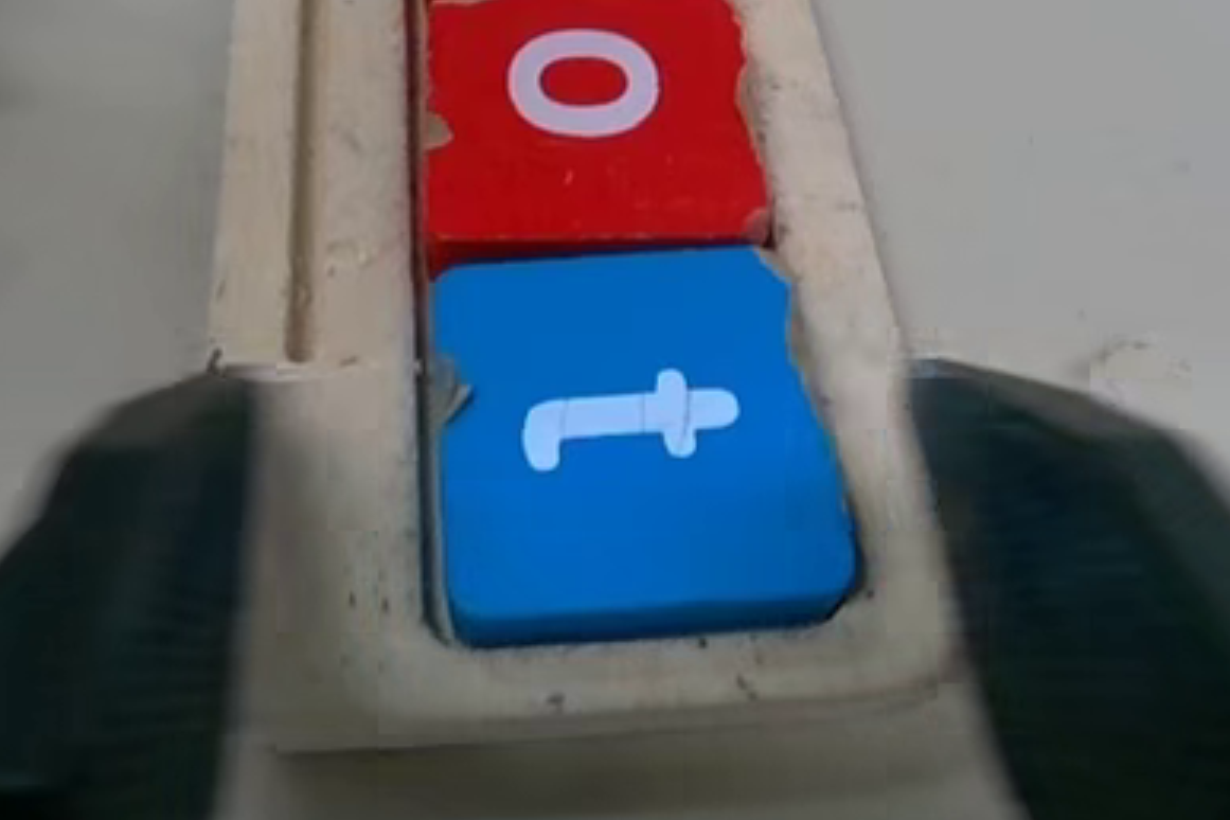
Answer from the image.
Width-wise, the blue block @ (665,500) comes in at 0.029 metres.
